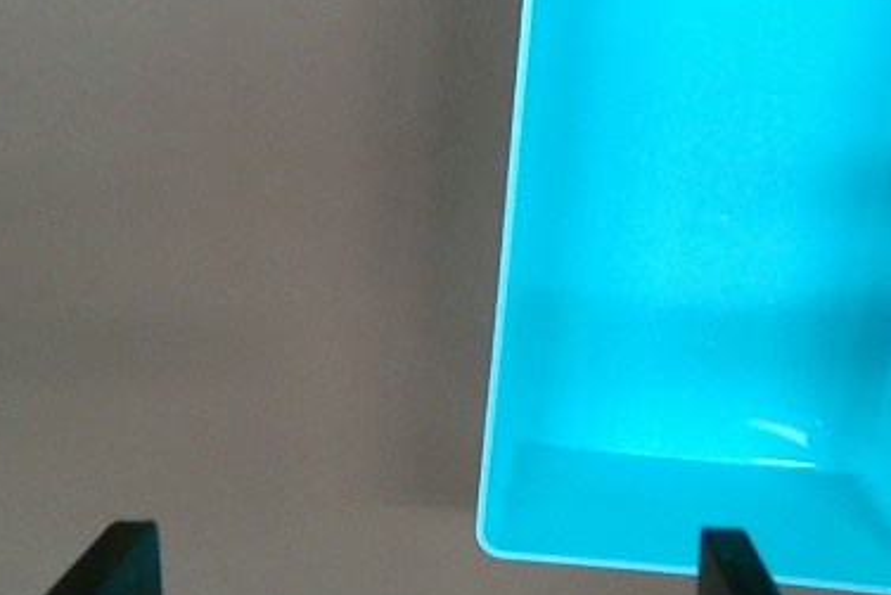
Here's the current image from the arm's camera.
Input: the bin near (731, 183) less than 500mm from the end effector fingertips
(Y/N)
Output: Y
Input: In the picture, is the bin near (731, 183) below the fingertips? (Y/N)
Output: N
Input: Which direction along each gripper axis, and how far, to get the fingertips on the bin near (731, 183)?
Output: right: 129mm, then up: 40mm, then forward: 296mm
